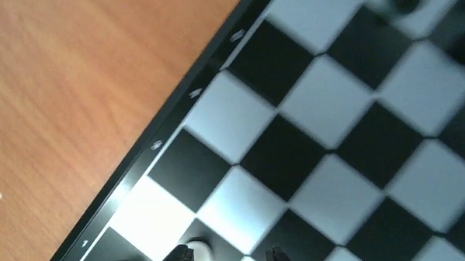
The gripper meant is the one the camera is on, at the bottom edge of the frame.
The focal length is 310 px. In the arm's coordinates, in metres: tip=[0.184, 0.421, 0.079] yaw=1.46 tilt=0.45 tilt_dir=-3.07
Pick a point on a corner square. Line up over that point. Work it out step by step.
Corner square: at (112, 250)
Where the gripper would land: (241, 218)
Error right in the picture ≈ -0.064 m
Error up in the picture ≈ -0.017 m
Picture right, in the arm's axes = (cos(yaw), sin(yaw)) = (cos(1.46), sin(1.46)) = (0.111, 0.994)
Picture up, in the arm's axes = (-sin(yaw), cos(yaw)) = (-0.994, 0.111)
Move = error right · picture right + error up · picture up = -0.064 · (0.111, 0.994) + (-0.017) · (-0.994, 0.111) = (0.010, -0.066) m
New position = tip + move = (0.184, 0.421) + (0.010, -0.066) = (0.194, 0.355) m
Length of the move = √(0.010² + (-0.066)²) = 0.067 m
Lined up before the move (within 0.02 m)? 0.067 ≥ 0.02, so no
